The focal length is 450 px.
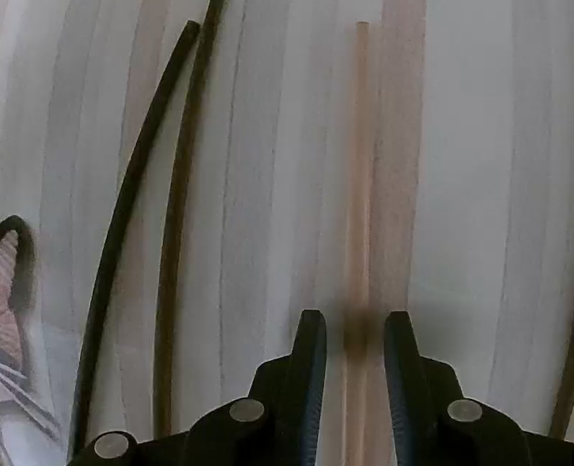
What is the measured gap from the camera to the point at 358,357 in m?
0.13

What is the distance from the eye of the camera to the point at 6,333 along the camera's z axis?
0.17 meters

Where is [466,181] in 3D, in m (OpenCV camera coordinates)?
(0.051, -0.015, 0.118)

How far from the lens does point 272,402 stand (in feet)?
0.29

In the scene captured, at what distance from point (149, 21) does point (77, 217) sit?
74 mm

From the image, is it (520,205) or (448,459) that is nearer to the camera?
(448,459)

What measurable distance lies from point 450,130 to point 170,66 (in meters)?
0.09

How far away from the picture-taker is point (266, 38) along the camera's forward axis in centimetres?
12.9

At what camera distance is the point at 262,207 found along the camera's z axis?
0.13m

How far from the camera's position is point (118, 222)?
0.14 m

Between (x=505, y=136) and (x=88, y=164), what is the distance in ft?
0.46

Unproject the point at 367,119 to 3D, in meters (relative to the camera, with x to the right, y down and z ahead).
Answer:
(0.023, -0.033, 0.123)

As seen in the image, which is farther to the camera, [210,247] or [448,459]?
[210,247]

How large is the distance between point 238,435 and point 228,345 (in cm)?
6.4

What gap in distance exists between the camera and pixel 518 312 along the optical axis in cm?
11.7

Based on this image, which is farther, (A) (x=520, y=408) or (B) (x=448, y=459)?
(A) (x=520, y=408)

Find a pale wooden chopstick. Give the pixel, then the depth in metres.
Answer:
(358, 182), 0.125 metres

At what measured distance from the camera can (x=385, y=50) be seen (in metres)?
0.12
